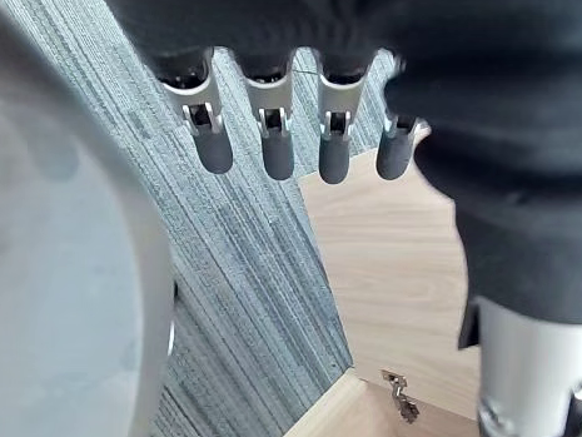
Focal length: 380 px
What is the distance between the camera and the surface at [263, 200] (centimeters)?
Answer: ~75.5 centimeters
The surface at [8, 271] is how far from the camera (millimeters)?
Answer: ~140 millimeters
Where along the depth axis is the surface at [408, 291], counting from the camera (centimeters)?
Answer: ~56.3 centimeters
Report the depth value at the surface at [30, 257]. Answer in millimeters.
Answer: ~140 millimeters
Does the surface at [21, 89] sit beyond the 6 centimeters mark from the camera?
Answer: Yep
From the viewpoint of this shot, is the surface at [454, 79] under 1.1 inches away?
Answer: Nope
